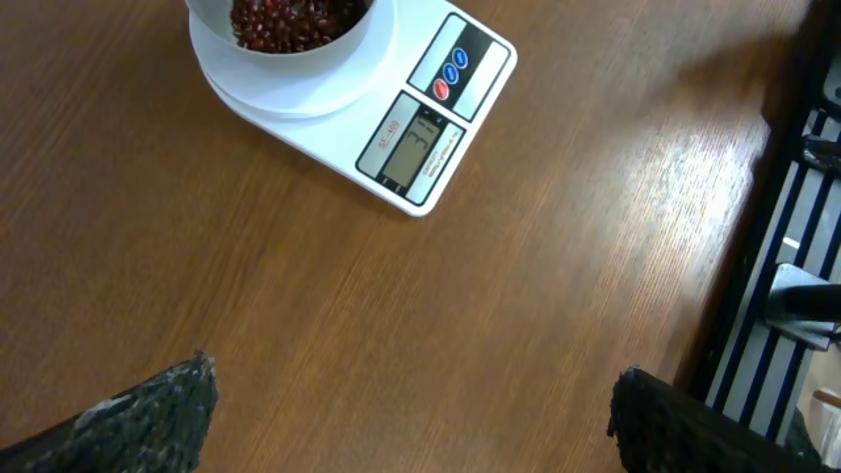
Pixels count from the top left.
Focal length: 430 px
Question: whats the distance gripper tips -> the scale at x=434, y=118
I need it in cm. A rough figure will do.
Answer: It's 24 centimetres.

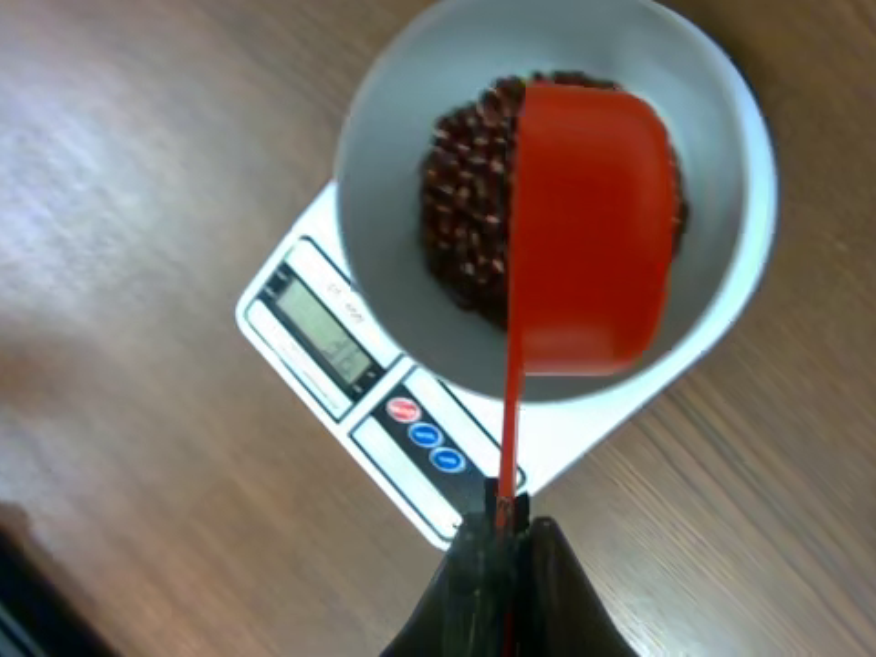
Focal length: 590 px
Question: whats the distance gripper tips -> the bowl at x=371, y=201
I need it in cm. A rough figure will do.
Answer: It's 13 centimetres.

